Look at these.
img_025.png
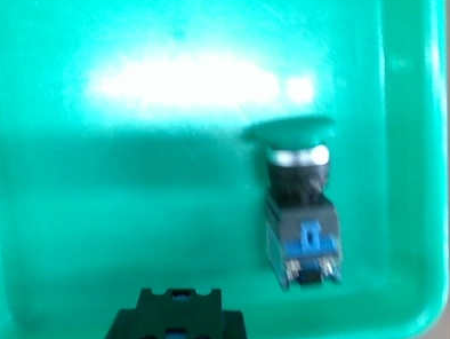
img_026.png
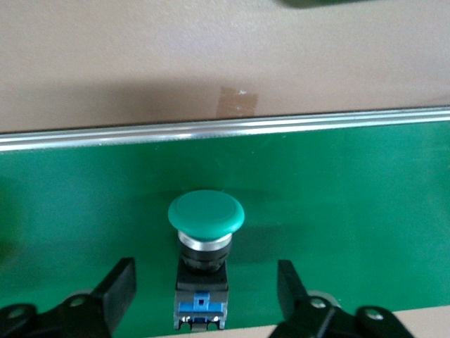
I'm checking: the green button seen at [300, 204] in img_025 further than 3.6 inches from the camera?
Yes.
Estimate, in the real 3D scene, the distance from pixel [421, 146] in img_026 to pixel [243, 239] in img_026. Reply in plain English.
My estimate is 5 inches.
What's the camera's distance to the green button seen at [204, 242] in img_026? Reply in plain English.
Depth: 5 inches.
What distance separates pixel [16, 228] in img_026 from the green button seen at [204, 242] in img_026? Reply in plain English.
My estimate is 4 inches.
